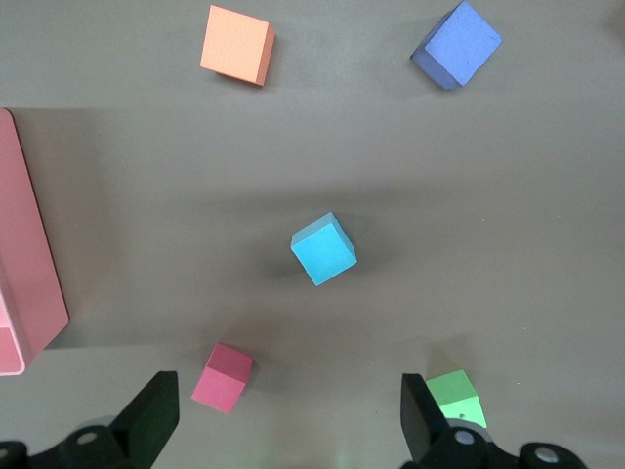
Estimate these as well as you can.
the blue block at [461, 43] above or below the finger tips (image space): Above
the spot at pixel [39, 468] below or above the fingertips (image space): Below
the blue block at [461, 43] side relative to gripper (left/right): Right
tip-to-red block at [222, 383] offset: 11.8 centimeters left, then 16.6 centimeters down, then 33.8 centimeters forward
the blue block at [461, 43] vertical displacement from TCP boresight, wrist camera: 24.4 centimeters up
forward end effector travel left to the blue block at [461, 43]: 24.7 centimeters
